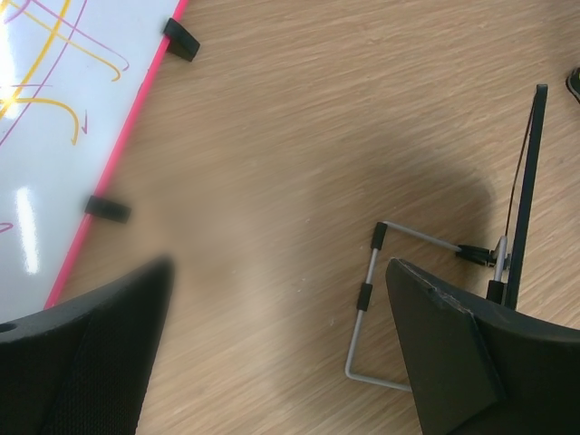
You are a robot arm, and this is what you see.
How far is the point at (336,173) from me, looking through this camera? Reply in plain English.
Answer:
34.3 centimetres, roughly.
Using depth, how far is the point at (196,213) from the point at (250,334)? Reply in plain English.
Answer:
approx 11.3 centimetres
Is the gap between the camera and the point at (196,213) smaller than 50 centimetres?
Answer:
Yes.
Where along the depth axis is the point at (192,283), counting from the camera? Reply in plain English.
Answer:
29.2 centimetres or so.
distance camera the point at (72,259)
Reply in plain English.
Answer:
Roughly 24.1 centimetres.
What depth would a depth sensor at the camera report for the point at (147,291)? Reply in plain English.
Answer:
Somewhere near 11.7 centimetres.
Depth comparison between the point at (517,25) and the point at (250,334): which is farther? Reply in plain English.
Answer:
The point at (517,25) is deeper.
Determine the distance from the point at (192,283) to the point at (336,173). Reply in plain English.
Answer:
About 16.6 centimetres apart.
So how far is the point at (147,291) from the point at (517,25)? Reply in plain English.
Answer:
Somewhere around 53.3 centimetres.
